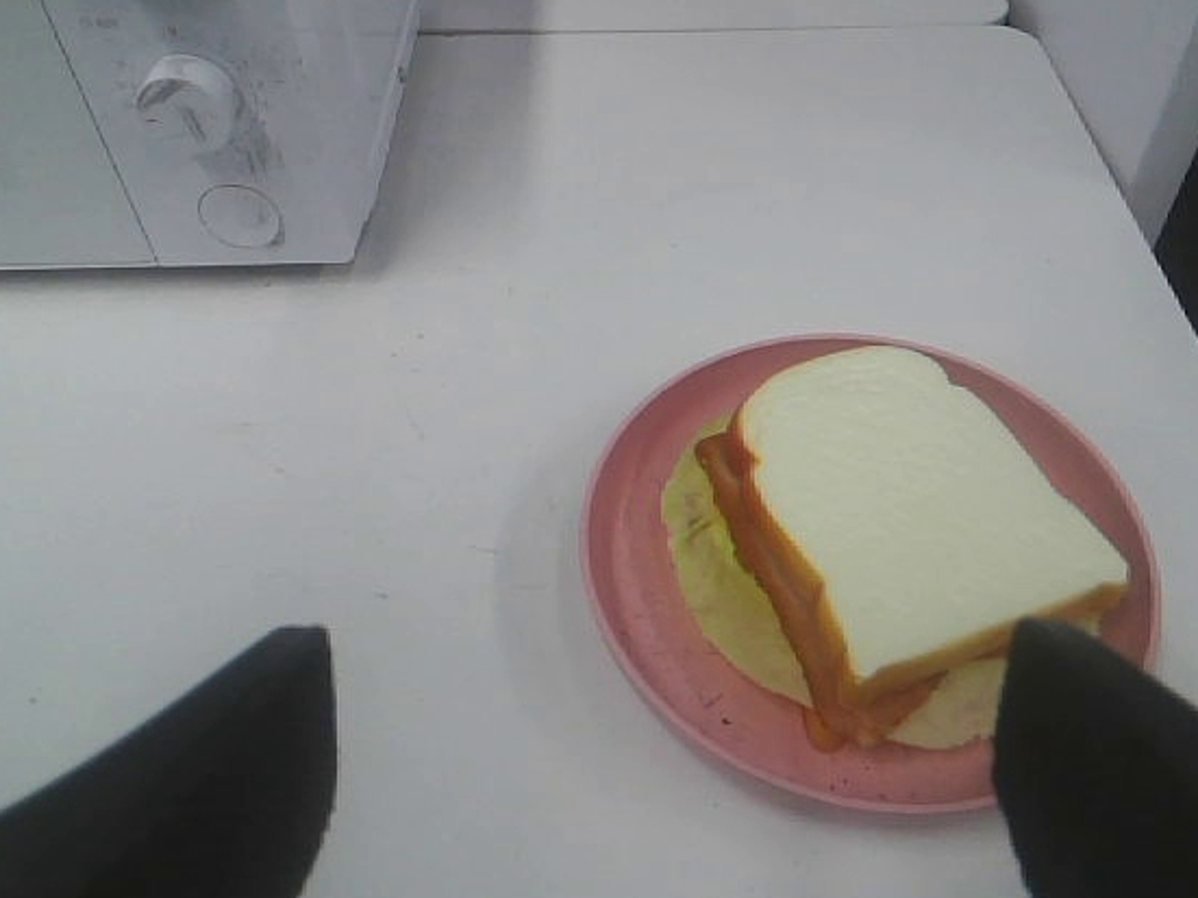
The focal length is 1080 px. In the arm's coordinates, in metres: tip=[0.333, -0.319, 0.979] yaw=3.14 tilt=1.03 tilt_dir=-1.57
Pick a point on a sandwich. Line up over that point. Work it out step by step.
Sandwich: at (914, 520)
Going straight down, the gripper lands: below the image
Offset right in the image ~ 0.092 m
Offset up in the image ~ 0.154 m
Image right, in the arm's axes = (cos(yaw), sin(yaw)) = (cos(3.14), sin(3.14)) = (-1.000, 0.002)
Image up, in the arm's axes = (-sin(yaw), cos(yaw)) = (-0.002, -1.000)
Move = offset right * image right + offset up * image up = 0.092 * (-1.000, 0.002) + 0.154 * (-0.002, -1.000) = (-0.092, -0.154) m
Goal = tip + move = (0.333, -0.319) + (-0.092, -0.154) = (0.241, -0.473) m
Length of the move = sqrt((-0.092)**2 + (-0.154)**2) = 0.179 m
Already lined up (within 0.02 m)? 0.179 >= 0.02, so no
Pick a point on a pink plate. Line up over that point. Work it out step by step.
Pink plate: at (638, 579)
Going straight down, the gripper lands: below the image
Offset right in the image ~ -0.004 m
Offset up in the image ~ 0.156 m
Image right, in the arm's axes = (cos(yaw), sin(yaw)) = (cos(3.14), sin(3.14)) = (-1.000, 0.002)
Image up, in the arm's axes = (-sin(yaw), cos(yaw)) = (-0.002, -1.000)
Move = offset right * image right + offset up * image up = -0.004 * (-1.000, 0.002) + 0.156 * (-0.002, -1.000) = (0.004, -0.156) m
Goal = tip + move = (0.333, -0.319) + (0.004, -0.156) = (0.337, -0.475) m
Length of the move = sqrt(0.004**2 + (-0.156)**2) = 0.156 m
Already lined up (within 0.02 m)? 0.156 >= 0.02, so no
